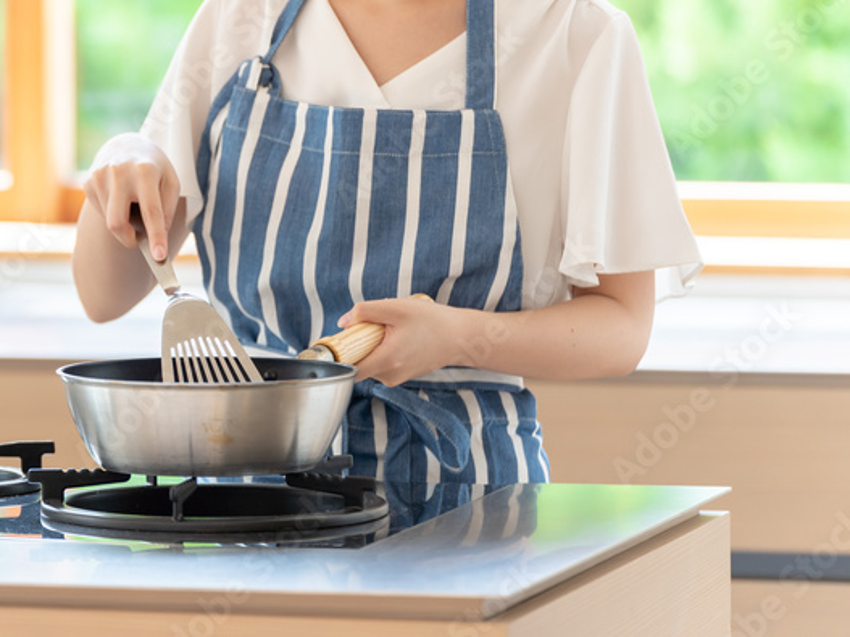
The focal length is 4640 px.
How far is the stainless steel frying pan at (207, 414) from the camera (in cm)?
292.3
